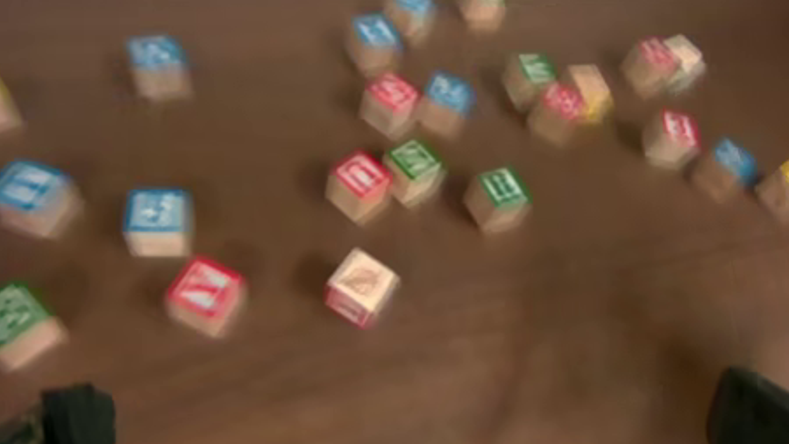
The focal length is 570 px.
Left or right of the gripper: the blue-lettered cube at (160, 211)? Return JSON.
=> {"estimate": "left"}
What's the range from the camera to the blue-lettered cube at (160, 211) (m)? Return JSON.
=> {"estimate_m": 0.339}
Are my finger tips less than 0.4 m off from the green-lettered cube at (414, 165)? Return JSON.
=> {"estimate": true}
